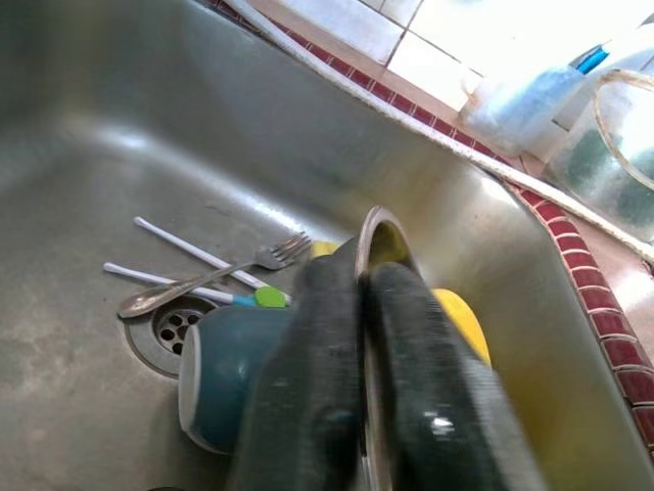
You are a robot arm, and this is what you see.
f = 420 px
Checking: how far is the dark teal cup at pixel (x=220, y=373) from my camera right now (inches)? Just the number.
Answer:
7.8
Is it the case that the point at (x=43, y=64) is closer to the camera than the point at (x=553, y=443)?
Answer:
no
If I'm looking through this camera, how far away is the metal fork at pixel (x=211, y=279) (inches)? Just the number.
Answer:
12.4
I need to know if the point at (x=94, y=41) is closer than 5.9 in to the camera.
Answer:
no
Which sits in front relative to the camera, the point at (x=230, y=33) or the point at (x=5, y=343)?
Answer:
point at (x=5, y=343)
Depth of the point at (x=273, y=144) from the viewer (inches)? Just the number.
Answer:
13.9
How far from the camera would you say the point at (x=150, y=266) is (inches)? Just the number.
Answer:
12.0
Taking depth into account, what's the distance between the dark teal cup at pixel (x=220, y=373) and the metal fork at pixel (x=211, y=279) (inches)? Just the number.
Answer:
5.0
